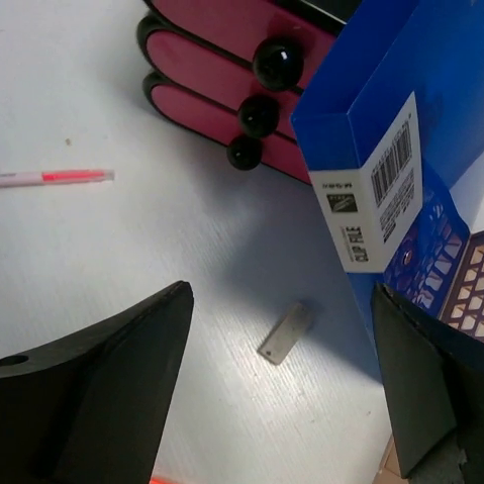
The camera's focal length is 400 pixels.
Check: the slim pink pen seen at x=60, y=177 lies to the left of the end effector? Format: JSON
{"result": true}
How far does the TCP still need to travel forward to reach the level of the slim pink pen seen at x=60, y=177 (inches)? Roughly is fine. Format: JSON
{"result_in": 7}
